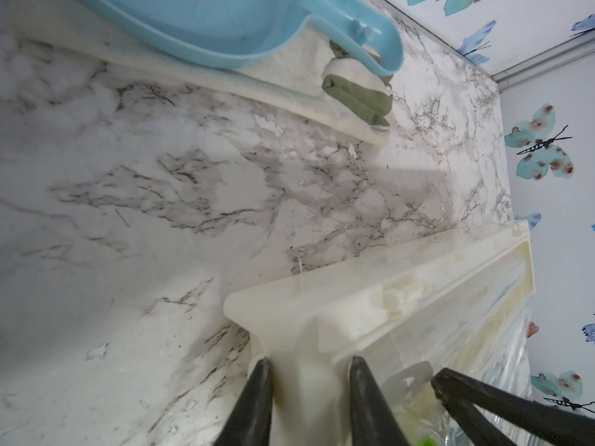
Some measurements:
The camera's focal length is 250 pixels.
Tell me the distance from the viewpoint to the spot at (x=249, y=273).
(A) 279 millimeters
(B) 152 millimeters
(B)
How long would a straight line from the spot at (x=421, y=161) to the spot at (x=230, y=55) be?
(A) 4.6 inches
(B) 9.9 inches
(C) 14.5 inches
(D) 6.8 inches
(B)
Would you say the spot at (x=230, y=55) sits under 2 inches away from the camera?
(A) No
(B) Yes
(A)
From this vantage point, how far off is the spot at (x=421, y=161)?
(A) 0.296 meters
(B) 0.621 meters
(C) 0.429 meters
(A)
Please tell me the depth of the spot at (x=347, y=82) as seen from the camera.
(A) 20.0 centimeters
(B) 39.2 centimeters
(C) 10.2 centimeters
(A)
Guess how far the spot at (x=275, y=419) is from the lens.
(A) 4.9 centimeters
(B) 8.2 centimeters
(B)
